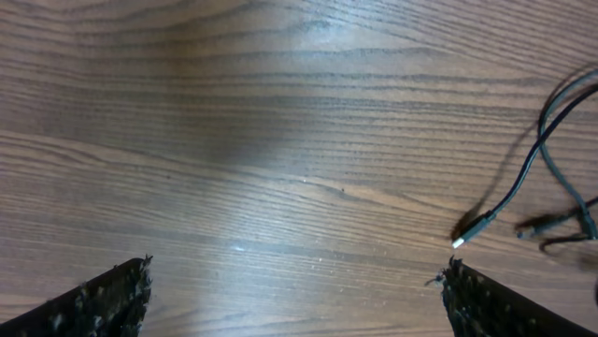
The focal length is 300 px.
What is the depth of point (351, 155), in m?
0.254
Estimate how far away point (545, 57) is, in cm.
23.6
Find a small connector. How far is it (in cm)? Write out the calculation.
Pixel: (480, 223)
Edges: (452, 244), (493, 212)
Apparent span = √((493 - 452)² + (244 - 212)²) = 52 px
True span ≈ 5.0 cm
Distance from the camera = focal length × true span / apparent span = 300 × 5.0 / 52 = 28.8 cm
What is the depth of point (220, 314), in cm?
31.3
